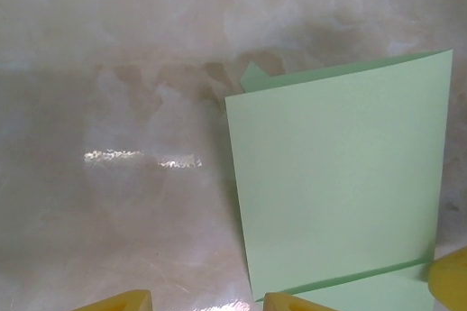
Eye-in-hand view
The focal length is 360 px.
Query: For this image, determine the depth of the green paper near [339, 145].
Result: Its depth is about 0.136 m.
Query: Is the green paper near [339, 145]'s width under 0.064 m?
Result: no
